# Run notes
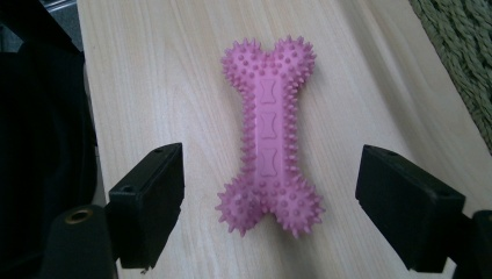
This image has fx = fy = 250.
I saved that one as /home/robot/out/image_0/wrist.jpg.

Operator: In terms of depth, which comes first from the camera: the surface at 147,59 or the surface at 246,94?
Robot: surface at 246,94
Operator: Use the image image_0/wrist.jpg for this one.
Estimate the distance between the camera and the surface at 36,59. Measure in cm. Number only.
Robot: 30.0
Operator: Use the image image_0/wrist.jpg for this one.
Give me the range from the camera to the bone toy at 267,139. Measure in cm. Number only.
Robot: 14.1
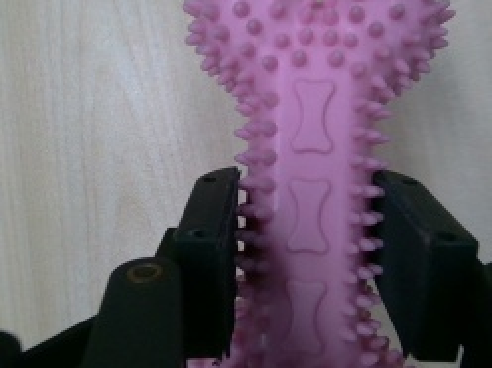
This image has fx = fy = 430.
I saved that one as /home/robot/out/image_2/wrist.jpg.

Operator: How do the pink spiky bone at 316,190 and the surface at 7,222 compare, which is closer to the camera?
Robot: pink spiky bone at 316,190
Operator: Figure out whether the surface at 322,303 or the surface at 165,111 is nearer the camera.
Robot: surface at 322,303
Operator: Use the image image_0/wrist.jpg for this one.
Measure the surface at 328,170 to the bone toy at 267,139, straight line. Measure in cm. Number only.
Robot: 4.9
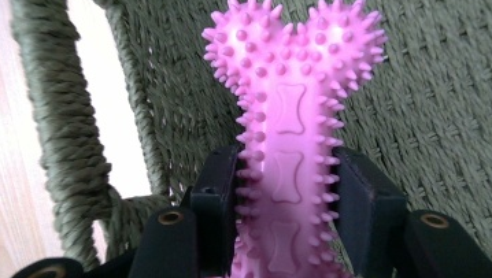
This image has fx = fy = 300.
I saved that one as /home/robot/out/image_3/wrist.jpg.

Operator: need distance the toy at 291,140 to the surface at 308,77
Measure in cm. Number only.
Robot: 1.7
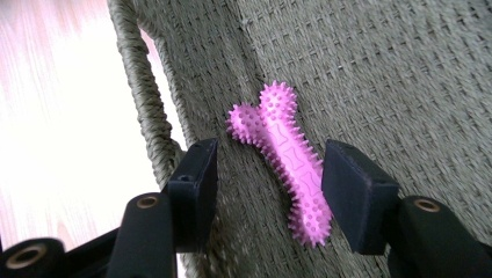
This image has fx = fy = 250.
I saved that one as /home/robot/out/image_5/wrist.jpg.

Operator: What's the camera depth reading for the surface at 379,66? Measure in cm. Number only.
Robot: 20.2
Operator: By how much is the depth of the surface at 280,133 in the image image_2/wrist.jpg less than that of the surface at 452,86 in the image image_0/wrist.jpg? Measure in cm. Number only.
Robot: 8.4
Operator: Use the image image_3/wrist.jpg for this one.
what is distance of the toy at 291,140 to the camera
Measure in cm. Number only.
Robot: 7.6
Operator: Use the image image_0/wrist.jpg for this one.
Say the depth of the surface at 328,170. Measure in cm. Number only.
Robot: 15.9
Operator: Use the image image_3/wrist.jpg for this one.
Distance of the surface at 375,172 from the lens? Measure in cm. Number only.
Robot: 7.5
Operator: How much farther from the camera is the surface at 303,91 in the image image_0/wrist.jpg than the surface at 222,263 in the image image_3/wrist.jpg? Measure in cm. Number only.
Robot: 10.3
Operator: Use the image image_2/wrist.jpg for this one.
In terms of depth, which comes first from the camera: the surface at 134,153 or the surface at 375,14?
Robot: surface at 375,14
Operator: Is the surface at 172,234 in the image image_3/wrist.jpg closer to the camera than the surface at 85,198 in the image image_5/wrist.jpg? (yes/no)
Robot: Yes
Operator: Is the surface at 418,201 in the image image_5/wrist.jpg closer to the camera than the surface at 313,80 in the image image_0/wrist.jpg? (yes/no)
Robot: Yes
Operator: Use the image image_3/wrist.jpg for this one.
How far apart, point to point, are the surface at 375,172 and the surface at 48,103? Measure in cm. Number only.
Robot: 8.4
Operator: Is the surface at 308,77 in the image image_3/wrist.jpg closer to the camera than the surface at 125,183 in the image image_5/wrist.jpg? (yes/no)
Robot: Yes
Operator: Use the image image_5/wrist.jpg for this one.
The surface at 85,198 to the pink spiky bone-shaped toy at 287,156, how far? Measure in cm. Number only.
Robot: 20.0
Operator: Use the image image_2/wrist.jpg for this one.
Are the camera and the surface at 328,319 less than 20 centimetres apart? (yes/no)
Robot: Yes
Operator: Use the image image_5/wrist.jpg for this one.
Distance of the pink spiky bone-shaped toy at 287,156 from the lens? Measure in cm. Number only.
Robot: 17.6
